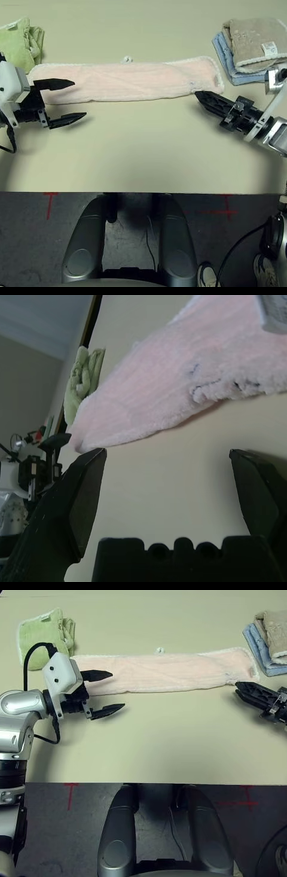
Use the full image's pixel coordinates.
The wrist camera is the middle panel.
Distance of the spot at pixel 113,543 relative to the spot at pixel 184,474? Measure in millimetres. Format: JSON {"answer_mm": 112}
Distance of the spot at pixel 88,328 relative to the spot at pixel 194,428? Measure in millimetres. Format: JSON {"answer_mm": 1378}
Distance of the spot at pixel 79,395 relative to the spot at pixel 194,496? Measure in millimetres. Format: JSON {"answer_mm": 430}
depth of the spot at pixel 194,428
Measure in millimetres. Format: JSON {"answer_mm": 177}
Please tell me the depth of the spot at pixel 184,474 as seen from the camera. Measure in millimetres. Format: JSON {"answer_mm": 171}
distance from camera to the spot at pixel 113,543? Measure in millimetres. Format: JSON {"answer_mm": 66}
